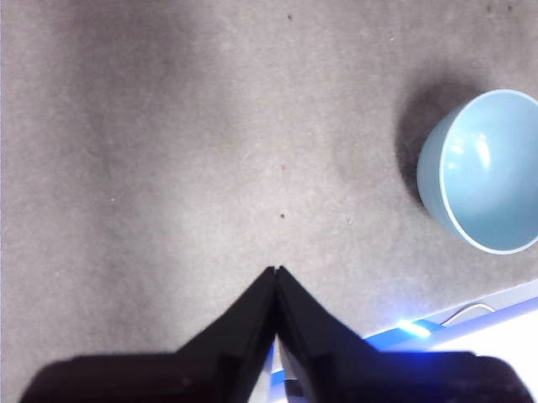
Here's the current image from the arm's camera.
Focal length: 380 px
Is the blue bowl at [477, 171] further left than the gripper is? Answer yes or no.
no
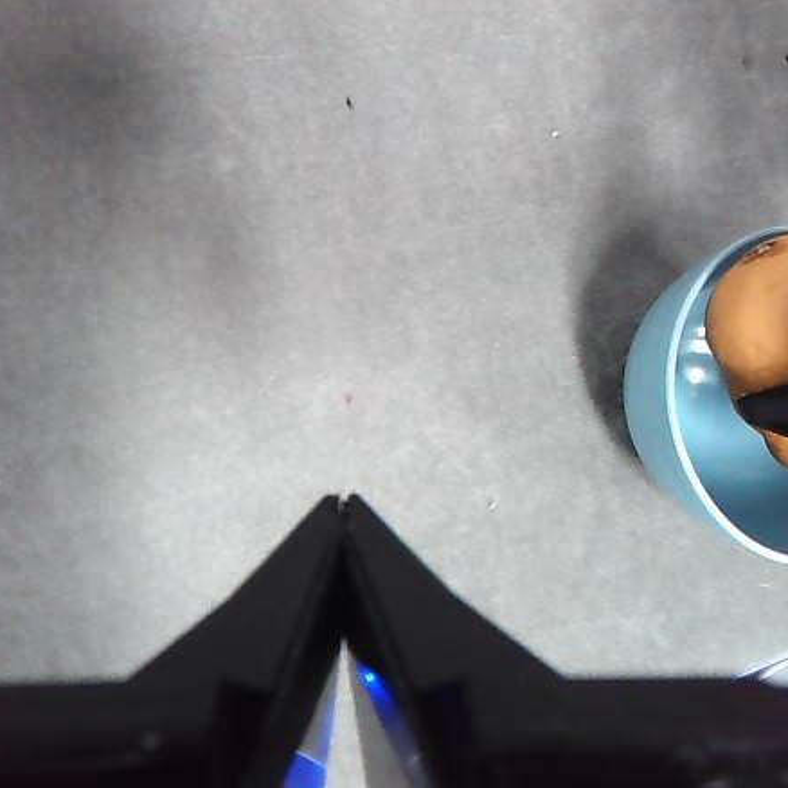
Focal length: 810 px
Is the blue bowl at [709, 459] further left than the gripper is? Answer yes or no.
no
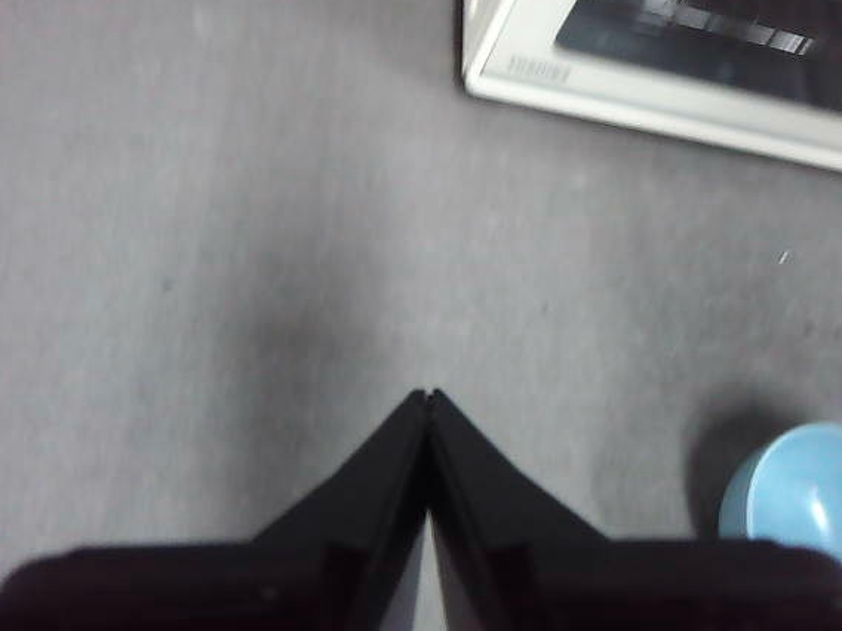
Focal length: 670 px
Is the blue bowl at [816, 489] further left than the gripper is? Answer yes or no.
no
